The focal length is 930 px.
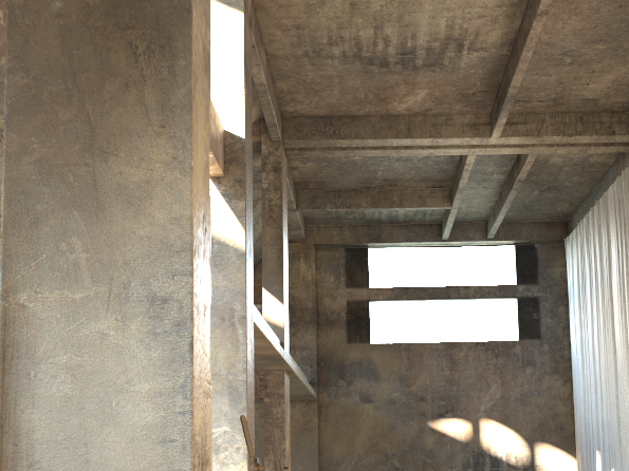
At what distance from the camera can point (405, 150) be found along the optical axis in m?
21.2

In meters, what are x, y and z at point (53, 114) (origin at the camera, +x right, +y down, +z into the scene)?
(-1.51, -0.69, 5.71)

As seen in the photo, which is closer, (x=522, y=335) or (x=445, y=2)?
(x=445, y=2)

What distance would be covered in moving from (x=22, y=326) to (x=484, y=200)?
73.9 feet

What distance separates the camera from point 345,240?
96.6ft

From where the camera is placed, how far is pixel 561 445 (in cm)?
2777

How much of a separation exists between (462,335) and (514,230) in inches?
1118

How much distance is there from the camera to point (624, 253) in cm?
2187

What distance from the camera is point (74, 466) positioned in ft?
17.1

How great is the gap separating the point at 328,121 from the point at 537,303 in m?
11.6

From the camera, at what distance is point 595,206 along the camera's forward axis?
2486 cm

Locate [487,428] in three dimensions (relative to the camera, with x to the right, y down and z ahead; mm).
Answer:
(5359, 5948, 28035)

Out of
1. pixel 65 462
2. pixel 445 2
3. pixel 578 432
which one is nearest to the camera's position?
pixel 65 462

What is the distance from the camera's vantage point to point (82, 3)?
587 centimetres

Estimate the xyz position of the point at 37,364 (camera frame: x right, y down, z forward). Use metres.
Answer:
(-1.56, 0.74, 5.35)

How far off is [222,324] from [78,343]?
6.96m

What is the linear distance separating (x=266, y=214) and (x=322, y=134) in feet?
7.03

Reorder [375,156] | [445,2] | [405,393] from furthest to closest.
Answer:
[405,393]
[375,156]
[445,2]

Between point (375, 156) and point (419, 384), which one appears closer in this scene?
point (375, 156)

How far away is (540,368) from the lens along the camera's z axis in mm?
28391

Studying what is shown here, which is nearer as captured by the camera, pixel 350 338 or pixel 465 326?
pixel 350 338

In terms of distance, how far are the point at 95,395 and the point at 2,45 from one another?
3.04 m

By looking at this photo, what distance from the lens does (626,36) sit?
55.5 feet
